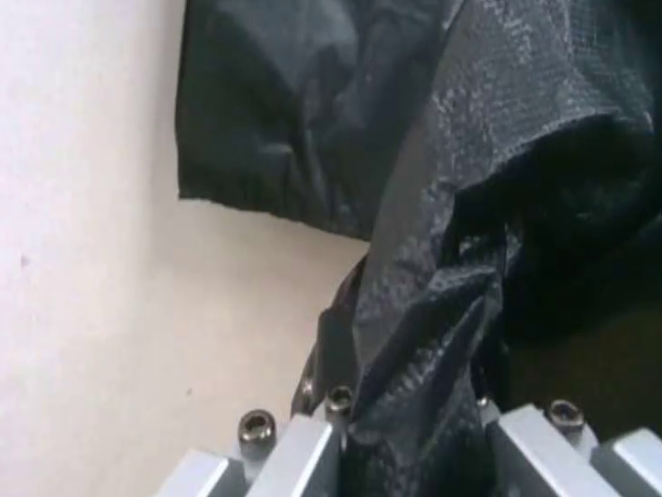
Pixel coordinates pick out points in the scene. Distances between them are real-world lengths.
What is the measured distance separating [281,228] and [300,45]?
149 millimetres

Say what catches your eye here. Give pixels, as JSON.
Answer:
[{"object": "trash bag", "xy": [459, 227]}]

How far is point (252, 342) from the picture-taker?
454 mm

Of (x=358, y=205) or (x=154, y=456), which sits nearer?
(x=358, y=205)

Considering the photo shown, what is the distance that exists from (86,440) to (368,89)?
0.363m

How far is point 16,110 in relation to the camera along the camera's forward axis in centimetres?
32.4

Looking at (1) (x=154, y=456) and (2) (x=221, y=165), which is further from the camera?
(1) (x=154, y=456)

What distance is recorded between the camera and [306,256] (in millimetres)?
440

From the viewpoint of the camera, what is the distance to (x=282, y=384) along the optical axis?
0.484 meters

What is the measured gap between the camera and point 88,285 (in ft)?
1.258

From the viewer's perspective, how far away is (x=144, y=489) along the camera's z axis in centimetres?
47.3

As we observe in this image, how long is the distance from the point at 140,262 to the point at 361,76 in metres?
0.224

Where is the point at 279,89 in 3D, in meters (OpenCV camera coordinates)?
(-0.035, -0.082, 0.311)

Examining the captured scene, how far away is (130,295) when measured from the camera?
1.307 feet

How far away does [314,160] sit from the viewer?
337mm

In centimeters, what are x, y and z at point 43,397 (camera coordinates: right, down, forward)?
(-25.9, 10.1, 40.5)

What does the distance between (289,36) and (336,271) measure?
0.198 metres
